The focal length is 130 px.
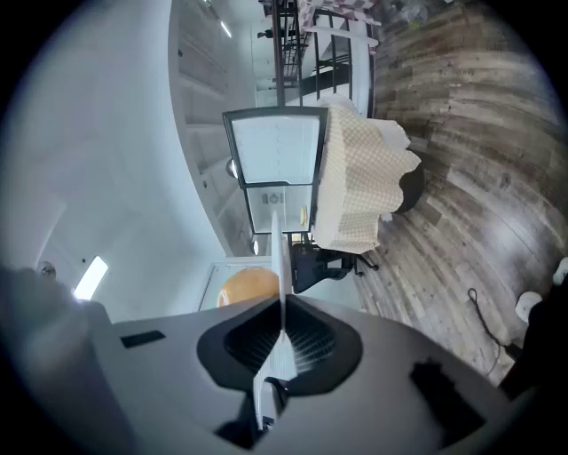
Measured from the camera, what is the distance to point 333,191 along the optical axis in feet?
1.97

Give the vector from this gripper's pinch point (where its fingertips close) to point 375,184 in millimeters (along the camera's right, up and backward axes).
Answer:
(374, 222, -362)

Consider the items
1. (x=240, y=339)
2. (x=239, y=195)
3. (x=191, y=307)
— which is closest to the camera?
(x=240, y=339)

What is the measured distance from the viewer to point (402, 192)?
45.0cm

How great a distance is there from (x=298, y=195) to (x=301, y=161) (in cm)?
44.6

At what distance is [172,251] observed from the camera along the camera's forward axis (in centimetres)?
246.4

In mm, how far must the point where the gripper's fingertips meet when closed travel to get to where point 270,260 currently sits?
2382

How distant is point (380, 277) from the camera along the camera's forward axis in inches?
48.07

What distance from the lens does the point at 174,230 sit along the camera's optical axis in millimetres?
2104

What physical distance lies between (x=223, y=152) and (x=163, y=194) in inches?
121.16

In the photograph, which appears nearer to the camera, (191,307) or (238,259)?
(191,307)

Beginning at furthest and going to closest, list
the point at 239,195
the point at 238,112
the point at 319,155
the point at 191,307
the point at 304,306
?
the point at 239,195 → the point at 191,307 → the point at 319,155 → the point at 238,112 → the point at 304,306

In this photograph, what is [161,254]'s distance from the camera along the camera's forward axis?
236.6cm

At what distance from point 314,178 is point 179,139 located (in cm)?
169.1

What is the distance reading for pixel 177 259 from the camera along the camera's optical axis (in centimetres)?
241.4

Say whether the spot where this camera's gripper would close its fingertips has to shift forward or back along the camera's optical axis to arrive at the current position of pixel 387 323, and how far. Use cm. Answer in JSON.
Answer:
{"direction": "back", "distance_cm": 5.1}

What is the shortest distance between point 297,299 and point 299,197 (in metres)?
1.06

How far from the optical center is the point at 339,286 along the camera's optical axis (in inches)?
71.13

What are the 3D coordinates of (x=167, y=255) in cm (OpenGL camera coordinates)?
(-268.3, -66.5, -245.6)

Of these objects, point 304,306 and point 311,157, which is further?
point 311,157

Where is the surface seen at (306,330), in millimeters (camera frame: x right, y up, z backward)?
(15, -72, -79)

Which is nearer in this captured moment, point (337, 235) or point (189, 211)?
point (337, 235)

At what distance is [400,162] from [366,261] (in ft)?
4.13

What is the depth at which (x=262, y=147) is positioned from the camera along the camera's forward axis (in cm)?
60.7

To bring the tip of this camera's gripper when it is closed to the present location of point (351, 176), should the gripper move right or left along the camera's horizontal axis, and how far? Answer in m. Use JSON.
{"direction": "right", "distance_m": 0.260}

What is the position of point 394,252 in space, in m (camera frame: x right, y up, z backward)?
(1.015, -0.245, -1.029)

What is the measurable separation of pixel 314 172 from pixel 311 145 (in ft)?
0.51
